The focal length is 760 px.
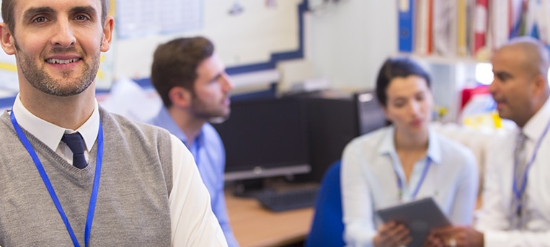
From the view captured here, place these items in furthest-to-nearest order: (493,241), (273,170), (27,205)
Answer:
1. (273,170)
2. (493,241)
3. (27,205)

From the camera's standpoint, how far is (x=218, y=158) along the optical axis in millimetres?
2704

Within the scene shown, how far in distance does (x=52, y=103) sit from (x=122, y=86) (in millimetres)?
2038

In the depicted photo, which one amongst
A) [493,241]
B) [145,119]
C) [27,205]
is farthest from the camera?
[145,119]

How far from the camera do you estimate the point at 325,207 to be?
2.82 meters

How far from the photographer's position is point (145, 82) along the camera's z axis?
353 centimetres

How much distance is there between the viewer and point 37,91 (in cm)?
134

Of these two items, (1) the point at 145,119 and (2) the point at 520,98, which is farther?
(1) the point at 145,119

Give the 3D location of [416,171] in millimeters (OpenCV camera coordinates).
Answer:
(521, 178, 2805)

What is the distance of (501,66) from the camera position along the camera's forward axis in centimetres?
253

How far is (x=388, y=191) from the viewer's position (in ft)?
9.28

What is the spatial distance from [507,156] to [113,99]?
5.45 ft

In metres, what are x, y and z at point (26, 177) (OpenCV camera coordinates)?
(-0.43, 0.09, 1.31)

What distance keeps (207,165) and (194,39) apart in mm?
458

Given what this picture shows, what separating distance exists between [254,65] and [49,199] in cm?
271

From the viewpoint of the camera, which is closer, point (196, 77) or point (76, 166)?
point (76, 166)

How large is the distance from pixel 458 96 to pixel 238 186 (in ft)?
3.81

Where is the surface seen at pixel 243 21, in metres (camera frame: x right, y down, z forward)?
(-0.16, -0.52, 3.90)

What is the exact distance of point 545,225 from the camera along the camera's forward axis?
8.12 feet

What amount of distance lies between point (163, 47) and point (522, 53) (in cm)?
122

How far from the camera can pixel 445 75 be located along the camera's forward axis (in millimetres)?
3864

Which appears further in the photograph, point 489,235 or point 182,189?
point 489,235

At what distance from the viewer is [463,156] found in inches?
111
